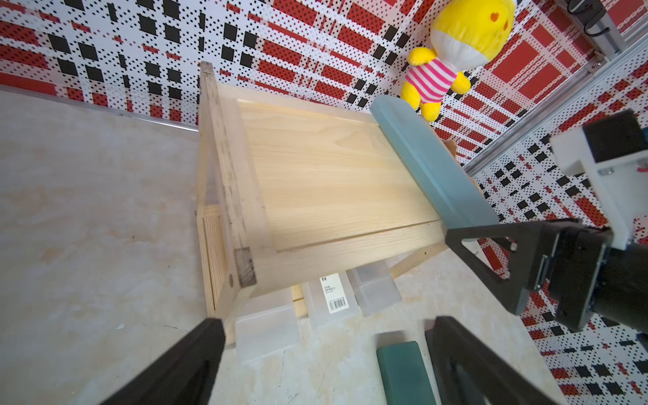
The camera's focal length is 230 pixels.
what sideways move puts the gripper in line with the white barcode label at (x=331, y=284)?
Roughly 7 mm right.
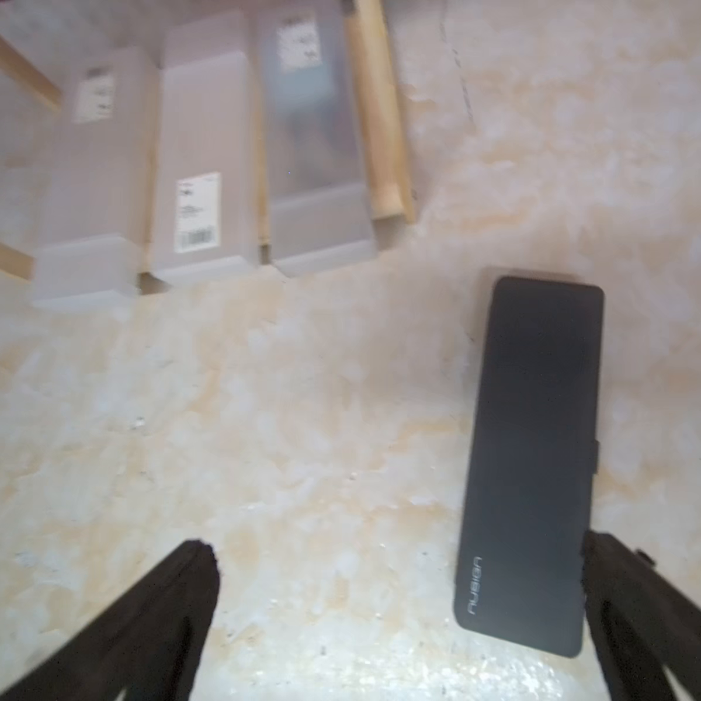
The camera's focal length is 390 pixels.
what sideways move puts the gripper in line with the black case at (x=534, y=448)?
Roughly 83 mm right.
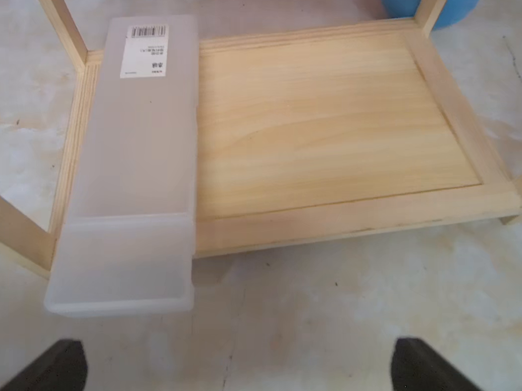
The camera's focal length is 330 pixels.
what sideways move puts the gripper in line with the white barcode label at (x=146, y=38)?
Roughly 68 mm left.
